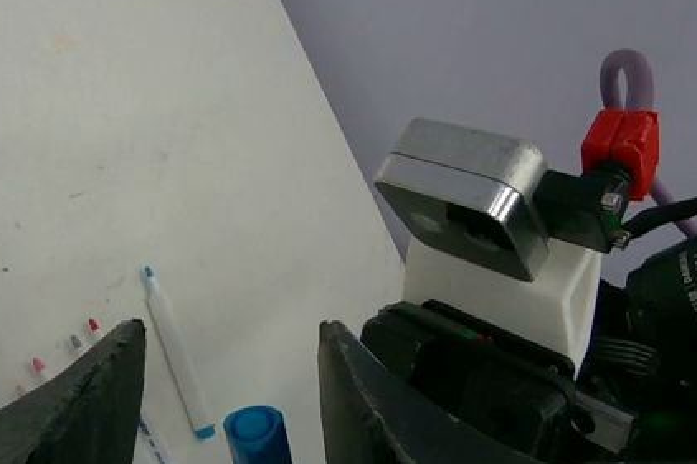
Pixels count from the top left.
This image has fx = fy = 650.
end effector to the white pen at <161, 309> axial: 5.9 inches
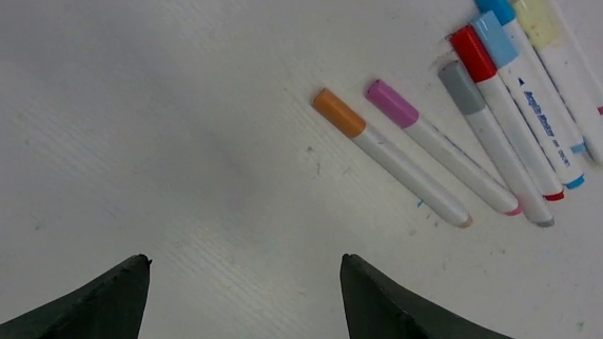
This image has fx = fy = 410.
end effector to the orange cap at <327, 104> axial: 4.2 inches
